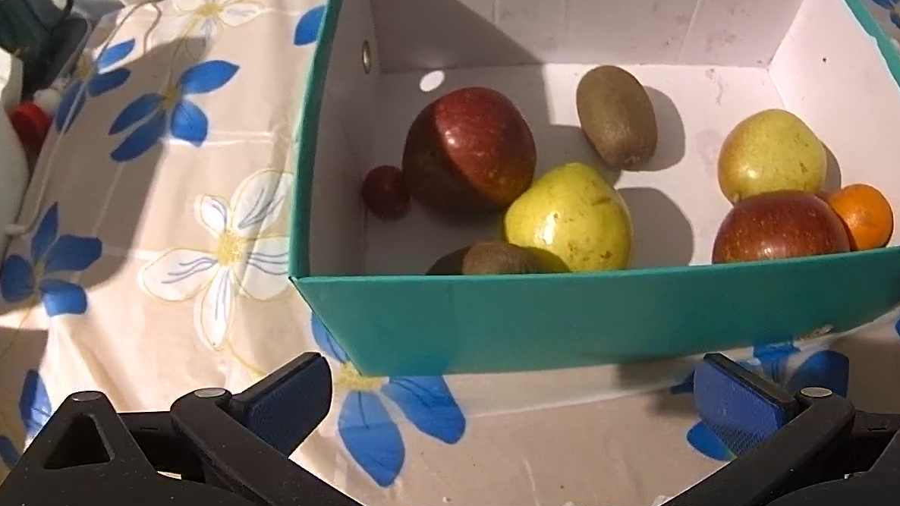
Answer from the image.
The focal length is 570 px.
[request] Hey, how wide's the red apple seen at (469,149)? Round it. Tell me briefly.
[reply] About 6 cm across.
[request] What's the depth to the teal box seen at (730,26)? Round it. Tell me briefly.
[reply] Approximately 35 cm.
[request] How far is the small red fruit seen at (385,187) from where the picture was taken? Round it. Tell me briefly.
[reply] Around 29 cm.
